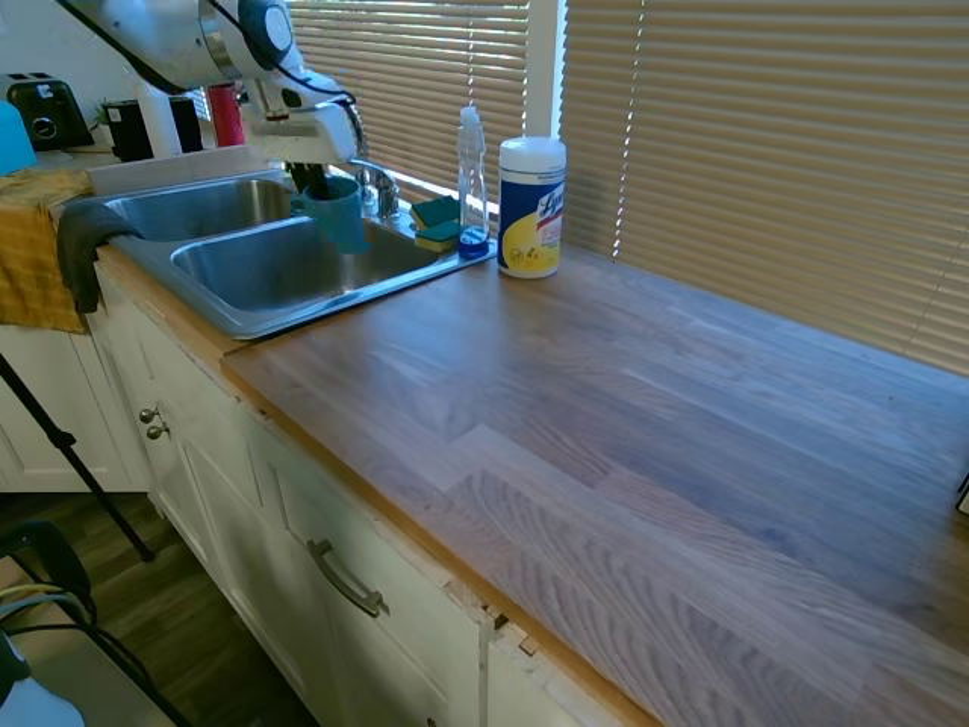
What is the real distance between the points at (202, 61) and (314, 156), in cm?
18.6
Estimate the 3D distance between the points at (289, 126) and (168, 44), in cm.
18.6
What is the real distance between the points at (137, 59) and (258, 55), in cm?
13.4
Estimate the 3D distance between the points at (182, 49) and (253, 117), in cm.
18.9
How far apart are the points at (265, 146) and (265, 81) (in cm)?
12.4
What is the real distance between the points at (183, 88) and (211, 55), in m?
0.073
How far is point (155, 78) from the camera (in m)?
0.704
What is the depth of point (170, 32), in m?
0.674
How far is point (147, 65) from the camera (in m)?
0.688
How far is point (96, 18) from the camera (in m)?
0.588
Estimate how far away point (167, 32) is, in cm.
67.4
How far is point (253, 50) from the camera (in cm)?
68.3
